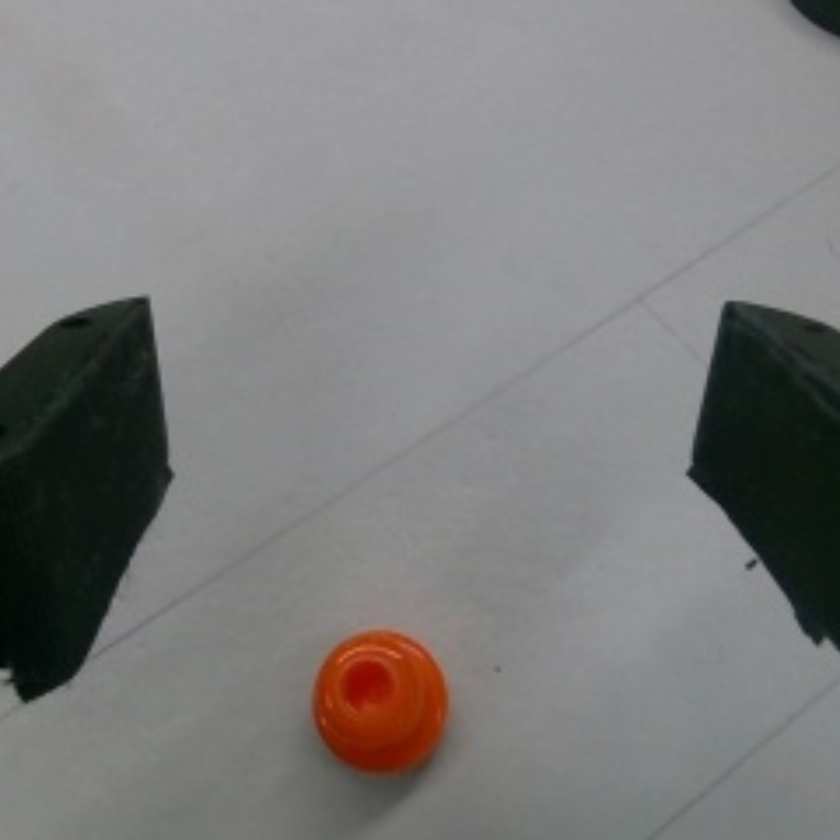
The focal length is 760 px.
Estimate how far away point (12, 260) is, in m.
0.211
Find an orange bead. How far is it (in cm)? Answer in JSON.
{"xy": [379, 684], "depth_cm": 13.9}
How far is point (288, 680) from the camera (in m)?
0.157
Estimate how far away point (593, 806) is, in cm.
14.4
